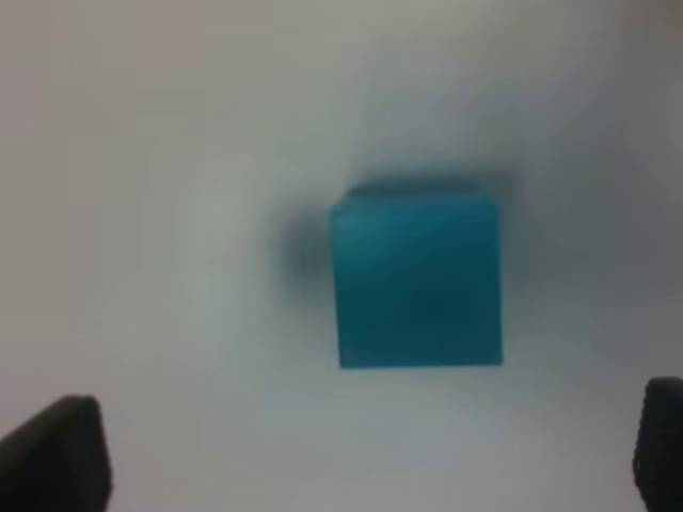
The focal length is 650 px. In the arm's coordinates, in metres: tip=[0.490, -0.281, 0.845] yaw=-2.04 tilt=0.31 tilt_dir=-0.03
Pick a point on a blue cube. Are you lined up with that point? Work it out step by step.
Blue cube: pixel (416, 256)
Where the gripper would land: (370, 356)
Gap right in the image: about 0.011 m
Gap up in the image: about 0.026 m
Image right, in the arm's axes = (cos(yaw), sin(yaw)) = (cos(-2.04), sin(-2.04)) = (-0.452, -0.892)
Image up, in the arm's axes = (-sin(yaw), cos(yaw)) = (0.892, -0.452)
Move = gap right * image right + gap up * image up = 0.011 * (-0.452, -0.892) + 0.026 * (0.892, -0.452) = (0.018, -0.022) m
New position = tip + move = (0.490, -0.281) + (0.018, -0.022) = (0.508, -0.303) m
Length of the move = sqrt(0.018^2 + (-0.022)^2) = 0.028 m
Lined up (within 0.02 m)? 0.028 >= 0.02, so no
